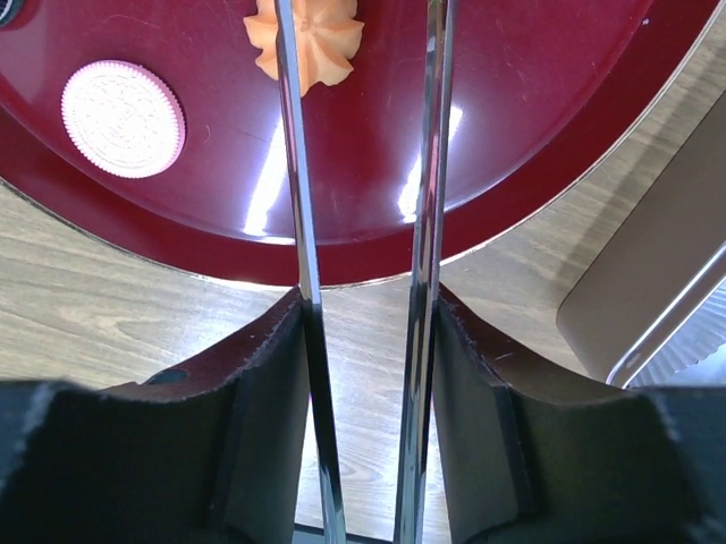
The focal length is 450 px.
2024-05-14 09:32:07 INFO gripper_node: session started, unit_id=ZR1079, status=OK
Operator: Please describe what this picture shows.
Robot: The picture shows a gripper above a shiny dark red dish holding a round pink item and an orange flower-shaped item, on a wood-grain surface with a greyish-brown container to the right.
Operator: What's the range from the camera to the orange flower-shaped cookie at (307, 39)?
Robot: 0.168 m
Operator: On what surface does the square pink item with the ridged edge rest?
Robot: The pink item is round rather than square, and it rests on a dark red, shiny dish.
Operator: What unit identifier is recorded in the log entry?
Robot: ZR1079
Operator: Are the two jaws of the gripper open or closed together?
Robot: The jaws are open, with a visible gap between them.
